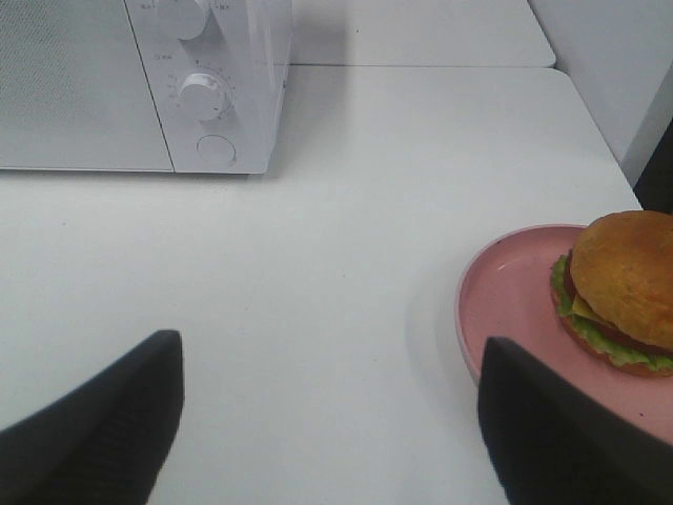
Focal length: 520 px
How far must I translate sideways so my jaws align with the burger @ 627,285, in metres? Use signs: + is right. 0.179
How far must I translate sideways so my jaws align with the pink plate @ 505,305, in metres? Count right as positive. 0.136
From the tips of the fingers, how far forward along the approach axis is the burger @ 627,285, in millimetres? 183
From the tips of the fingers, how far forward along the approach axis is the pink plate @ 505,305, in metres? 0.259
